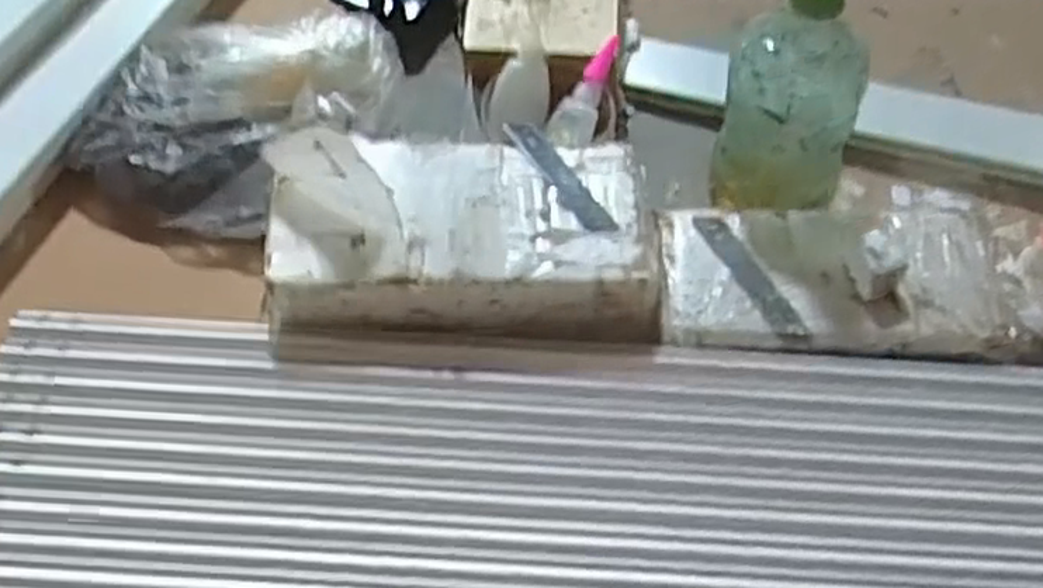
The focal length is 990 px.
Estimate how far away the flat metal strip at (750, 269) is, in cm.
60.2
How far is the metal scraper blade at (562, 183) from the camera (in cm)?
60.0
